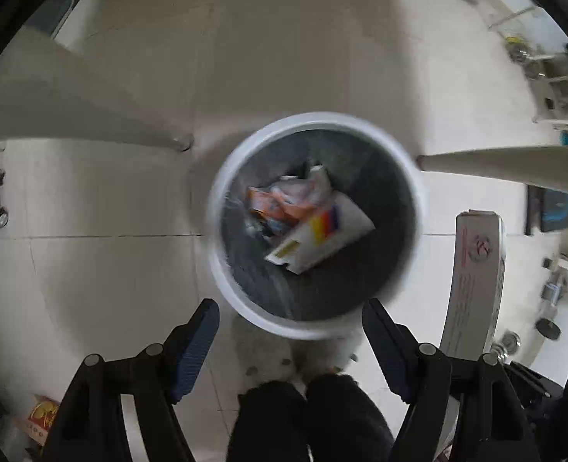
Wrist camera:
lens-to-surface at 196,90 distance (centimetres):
43
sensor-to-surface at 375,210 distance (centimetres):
32
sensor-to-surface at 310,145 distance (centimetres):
28
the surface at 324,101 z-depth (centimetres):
47
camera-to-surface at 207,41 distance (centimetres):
40
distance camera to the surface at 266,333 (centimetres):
50
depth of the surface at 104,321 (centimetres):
49
